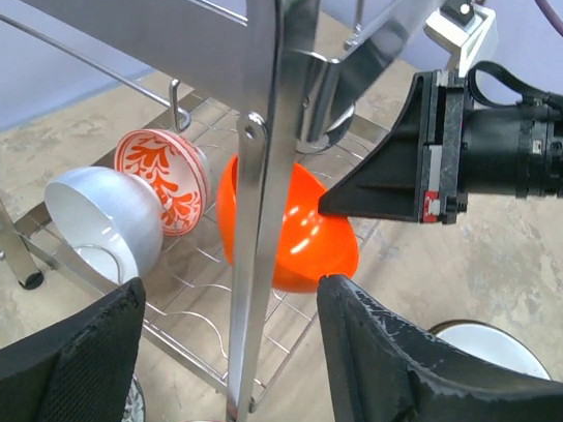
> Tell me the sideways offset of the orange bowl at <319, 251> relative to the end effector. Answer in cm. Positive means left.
-4.8
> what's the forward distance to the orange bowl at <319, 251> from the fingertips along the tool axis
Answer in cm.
11.1
